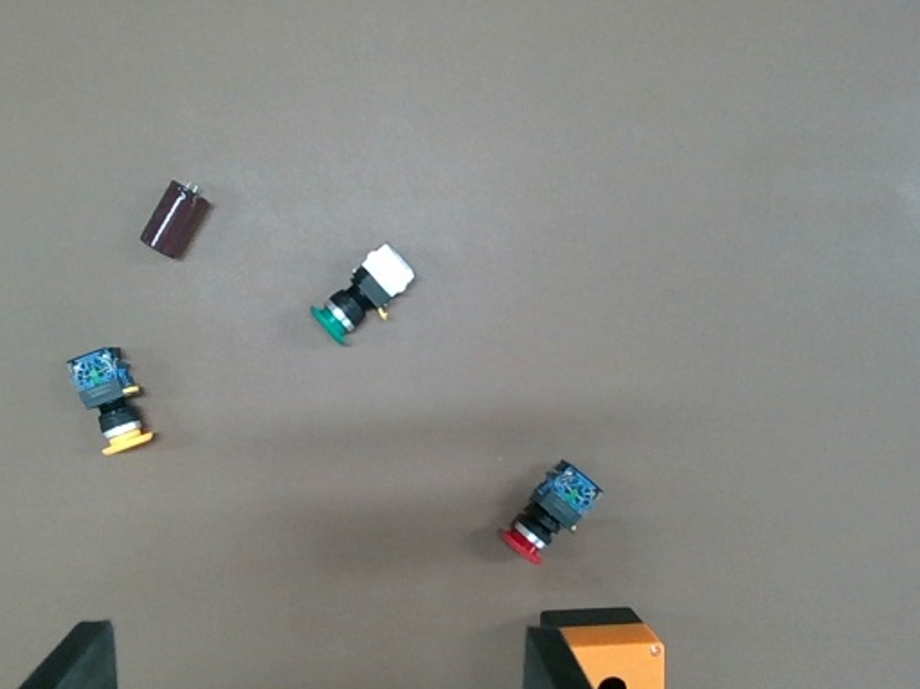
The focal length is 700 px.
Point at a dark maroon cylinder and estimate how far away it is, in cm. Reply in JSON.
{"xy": [170, 232], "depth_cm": 51.4}
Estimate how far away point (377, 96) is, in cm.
52.3
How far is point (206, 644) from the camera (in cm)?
57.8
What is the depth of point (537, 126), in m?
0.524
